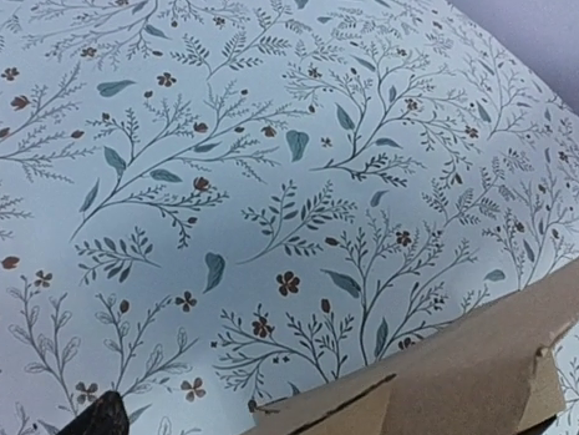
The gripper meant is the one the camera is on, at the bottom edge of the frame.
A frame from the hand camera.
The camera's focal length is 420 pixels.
Report fingertip-to-paper box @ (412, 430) range. Give it in cm. Number only. -> 3
Am I, at my fingertips, closer than 40 cm to the floral table cover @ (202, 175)? -> Yes.
